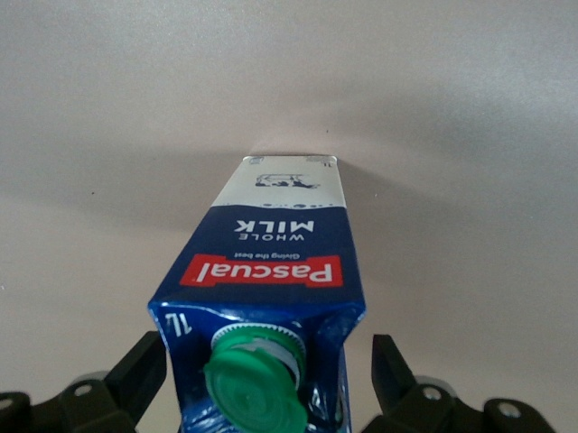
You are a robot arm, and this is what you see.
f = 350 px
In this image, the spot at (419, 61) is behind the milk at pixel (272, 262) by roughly 11.4 centimeters.
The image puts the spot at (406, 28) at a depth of 24.0 centimeters.
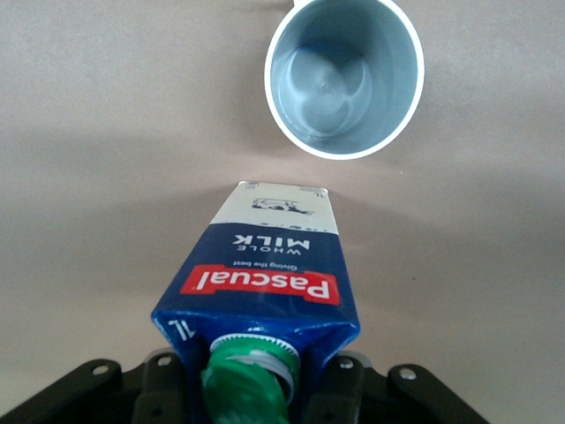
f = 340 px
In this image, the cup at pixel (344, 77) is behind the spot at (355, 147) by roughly 6.1 centimeters.
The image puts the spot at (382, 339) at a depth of 33.1 centimeters.
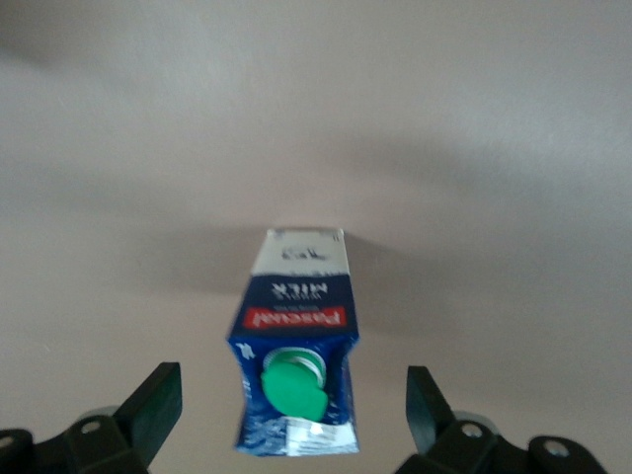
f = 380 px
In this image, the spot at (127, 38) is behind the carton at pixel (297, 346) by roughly 11.8 centimeters.
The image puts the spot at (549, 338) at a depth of 42.5 centimeters.
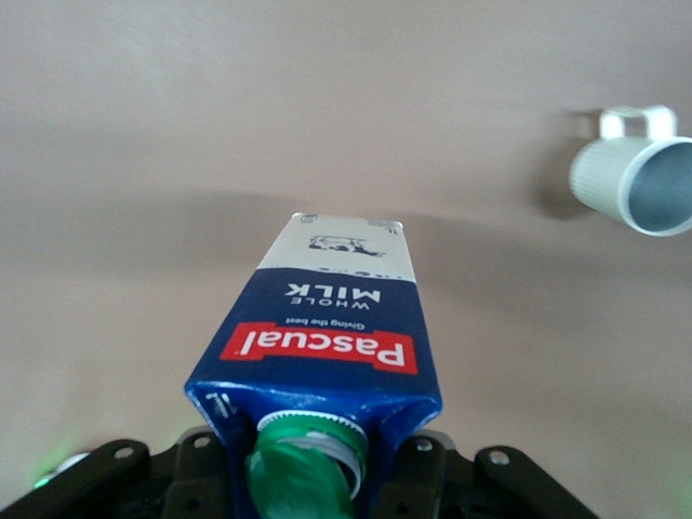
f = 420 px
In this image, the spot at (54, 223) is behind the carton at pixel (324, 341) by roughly 34.6 centimeters.
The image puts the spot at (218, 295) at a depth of 50.1 centimeters.
